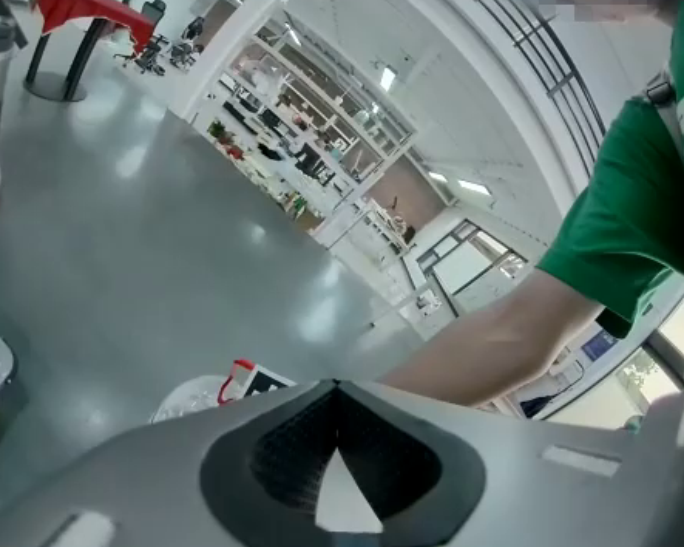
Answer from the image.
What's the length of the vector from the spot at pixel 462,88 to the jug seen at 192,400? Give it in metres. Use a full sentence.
A string stretched from the spot at pixel 462,88 to the jug seen at 192,400 would measure 3.74 m.
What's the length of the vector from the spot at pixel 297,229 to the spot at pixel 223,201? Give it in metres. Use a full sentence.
A string stretched from the spot at pixel 297,229 to the spot at pixel 223,201 would measure 0.94 m.
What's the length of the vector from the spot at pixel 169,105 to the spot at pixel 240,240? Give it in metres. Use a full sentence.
A string stretched from the spot at pixel 169,105 to the spot at pixel 240,240 would measure 1.93 m.
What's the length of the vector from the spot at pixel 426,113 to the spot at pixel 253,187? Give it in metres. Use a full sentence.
A string stretched from the spot at pixel 426,113 to the spot at pixel 253,187 would measure 3.58 m.
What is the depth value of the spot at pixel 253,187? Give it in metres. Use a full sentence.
The spot at pixel 253,187 has a depth from the camera of 2.28 m.
